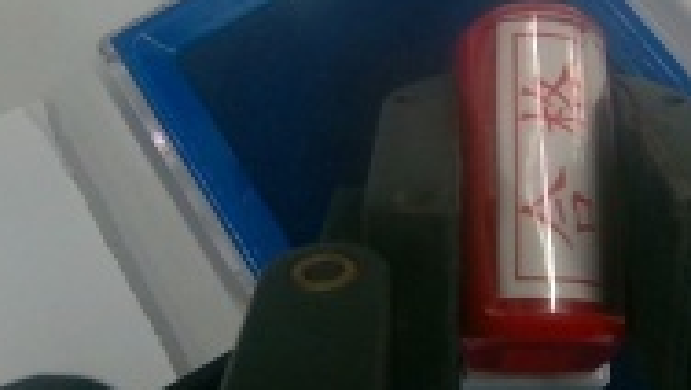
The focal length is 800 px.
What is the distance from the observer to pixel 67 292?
149mm

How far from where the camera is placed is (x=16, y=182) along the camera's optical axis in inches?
6.13

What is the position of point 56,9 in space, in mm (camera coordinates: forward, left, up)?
(169, 58, 38)

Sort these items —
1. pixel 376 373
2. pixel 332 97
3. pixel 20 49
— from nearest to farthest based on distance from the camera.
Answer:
1. pixel 376 373
2. pixel 332 97
3. pixel 20 49

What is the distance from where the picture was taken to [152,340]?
146 mm

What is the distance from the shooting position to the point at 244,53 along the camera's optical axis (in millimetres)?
146

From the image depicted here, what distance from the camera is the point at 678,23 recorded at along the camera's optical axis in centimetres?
15.7

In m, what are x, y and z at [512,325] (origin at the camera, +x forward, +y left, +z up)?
(0.085, -0.018, -0.014)

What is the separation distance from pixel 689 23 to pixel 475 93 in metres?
0.086

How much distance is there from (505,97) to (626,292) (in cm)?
2.6

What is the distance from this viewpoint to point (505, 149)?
9.1 centimetres

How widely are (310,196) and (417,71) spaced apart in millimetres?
29

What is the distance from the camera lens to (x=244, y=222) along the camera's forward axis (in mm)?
136

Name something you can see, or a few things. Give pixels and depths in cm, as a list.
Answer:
- red cylindrical stamp (531, 189): 8.8 cm

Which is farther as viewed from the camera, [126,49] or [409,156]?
[126,49]

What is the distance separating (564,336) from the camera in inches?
3.33

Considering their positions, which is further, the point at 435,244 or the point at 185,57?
the point at 185,57

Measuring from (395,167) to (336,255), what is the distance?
0.014 meters
